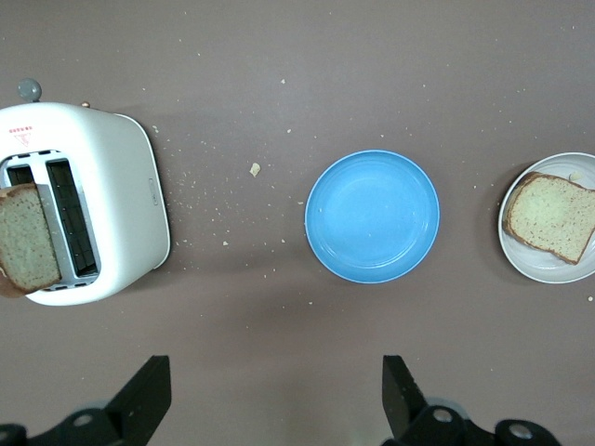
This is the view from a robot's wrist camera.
The blue plate at [373, 209] lies to the gripper's right.
The distance from the fingertips to the slice at [30, 268] is 32 centimetres.
Along where the gripper points, the separation between its tips and the blue plate at [373, 209] is 39 centimetres.
In the pointing direction, the distance still to close between the jaws and the white toaster at [87, 157] is 22 centimetres.
